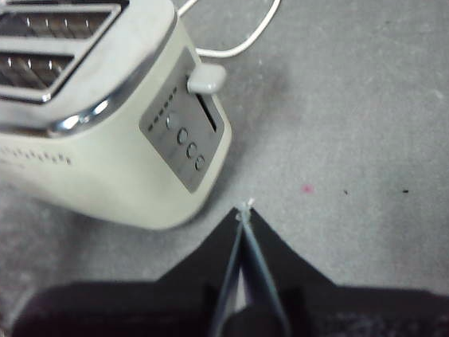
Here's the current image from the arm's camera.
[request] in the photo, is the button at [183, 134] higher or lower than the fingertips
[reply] higher
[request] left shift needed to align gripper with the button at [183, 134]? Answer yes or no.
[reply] yes
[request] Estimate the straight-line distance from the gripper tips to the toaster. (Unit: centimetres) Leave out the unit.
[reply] 14
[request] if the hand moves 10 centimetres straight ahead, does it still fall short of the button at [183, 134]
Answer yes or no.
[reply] yes
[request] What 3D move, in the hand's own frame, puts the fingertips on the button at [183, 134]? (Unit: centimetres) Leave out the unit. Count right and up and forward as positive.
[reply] (-5, -3, 17)
